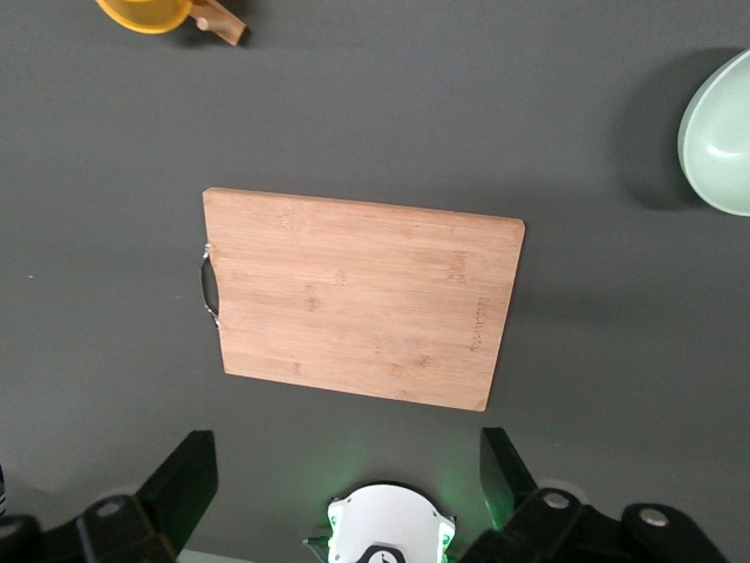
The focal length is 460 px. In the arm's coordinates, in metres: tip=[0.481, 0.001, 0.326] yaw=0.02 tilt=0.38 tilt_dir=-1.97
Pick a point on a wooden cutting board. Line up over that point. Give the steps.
Wooden cutting board: at (373, 299)
Where the gripper would land: (418, 215)
Error right in the picture: about -0.048 m
Error up in the picture: about -0.097 m
Picture right, in the arm's axes = (cos(yaw), sin(yaw)) = (cos(0.02), sin(0.02)) = (1.000, 0.020)
Picture up, in the arm's axes = (-sin(yaw), cos(yaw)) = (-0.020, 1.000)
Move = error right * picture right + error up * picture up = -0.048 * (1.000, 0.020) + (-0.097) * (-0.020, 1.000) = (-0.046, -0.098) m
Goal = tip + move = (0.481, 0.001) + (-0.046, -0.098) = (0.435, -0.097) m
Length of the move = sqrt((-0.046)^2 + (-0.098)^2) = 0.108 m
Lined up already (within 0.02 m)? 0.108 >= 0.02, so no
